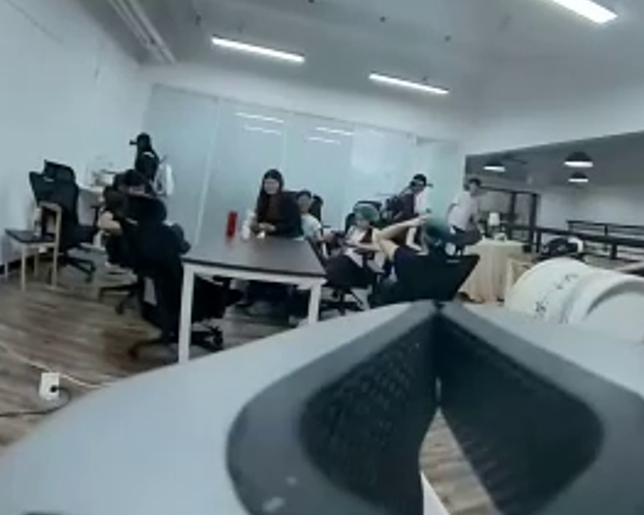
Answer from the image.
How far is point (253, 6) from me, looking through this camera (metres)?
=> 4.5 metres
How far is point (464, 20) from me, looking through this camera (metres)?
=> 3.8 metres
How far is point (358, 283) from me, looking through this camera (metres)?
=> 3.7 metres
How far is point (280, 118) from me, looking through this camera (metres)?
=> 5.5 metres
